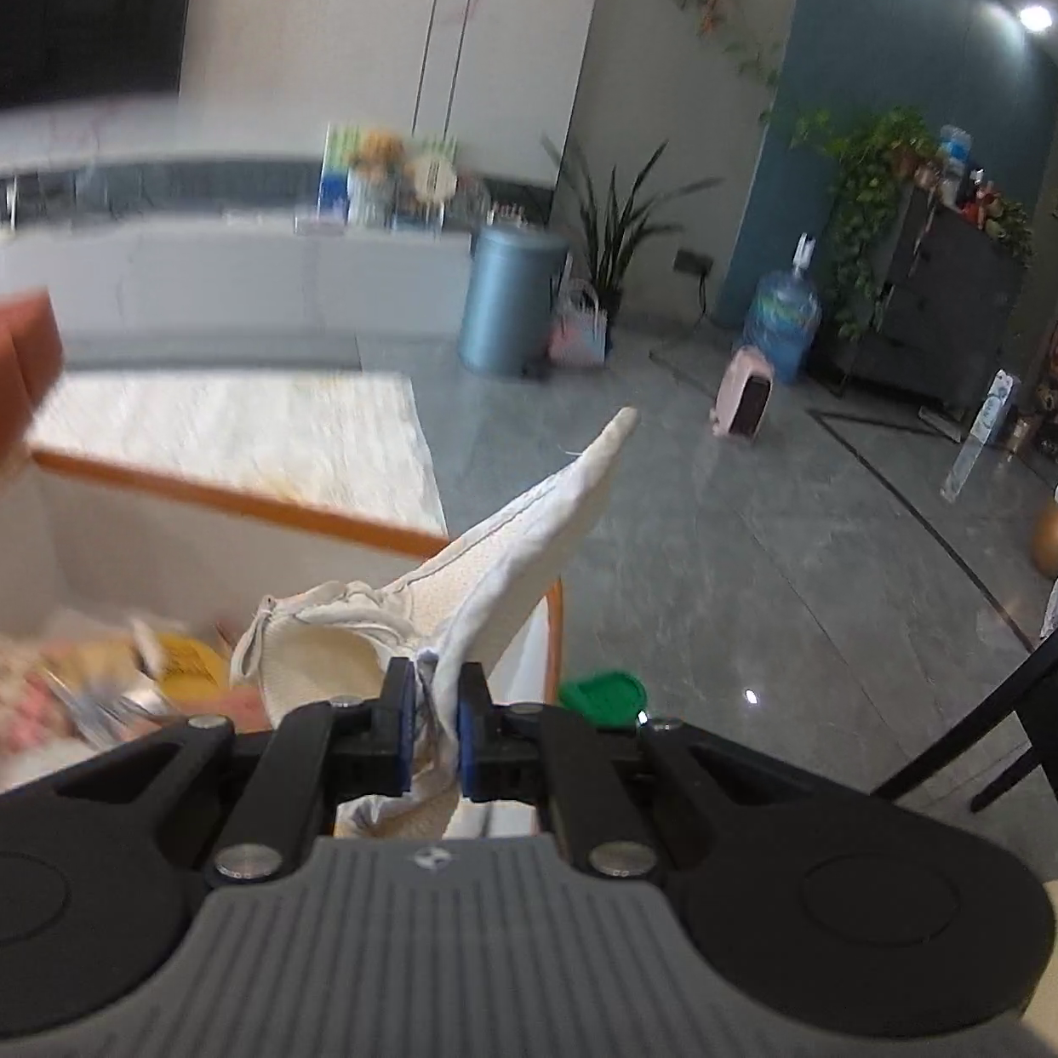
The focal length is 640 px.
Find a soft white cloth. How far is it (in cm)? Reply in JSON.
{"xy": [317, 644], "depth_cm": 15.6}
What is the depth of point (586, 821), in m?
0.06
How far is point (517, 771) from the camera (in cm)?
8.9
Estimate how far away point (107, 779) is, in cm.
7.2
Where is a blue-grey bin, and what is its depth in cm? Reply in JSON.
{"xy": [516, 276], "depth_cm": 153.0}
